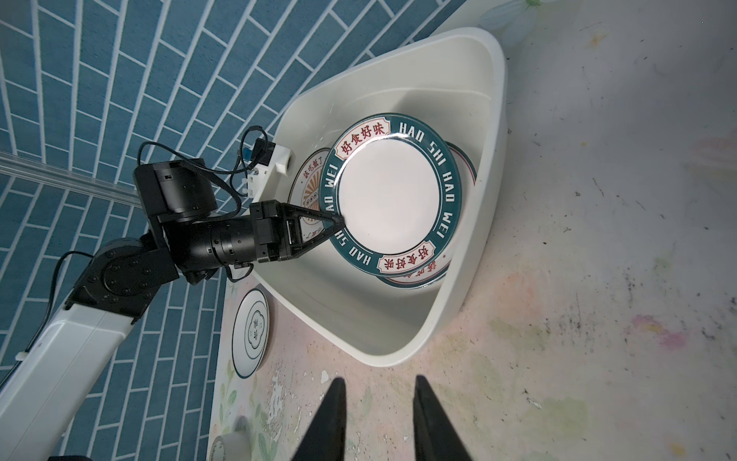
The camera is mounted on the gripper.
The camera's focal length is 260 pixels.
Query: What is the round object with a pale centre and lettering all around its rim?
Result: A plate
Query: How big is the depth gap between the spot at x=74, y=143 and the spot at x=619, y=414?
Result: That's about 14.7 in.
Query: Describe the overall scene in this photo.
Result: A robot arm with a black gripper reaches into a white tub holding several decorated plates. The tub rests on a worn, pale surface beside a wall of blue tiles, with another plate lying nearby. The dark tips of a second gripper show at the bottom edge.
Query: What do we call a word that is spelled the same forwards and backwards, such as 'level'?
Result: A word that reads the same in both directions is called a palindrome.
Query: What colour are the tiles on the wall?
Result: Blue
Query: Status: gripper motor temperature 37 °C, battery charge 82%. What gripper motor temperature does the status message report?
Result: The gripper motor temperature is reported as 37 °C.
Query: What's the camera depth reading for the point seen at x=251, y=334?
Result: Estimated at 23.8 in.
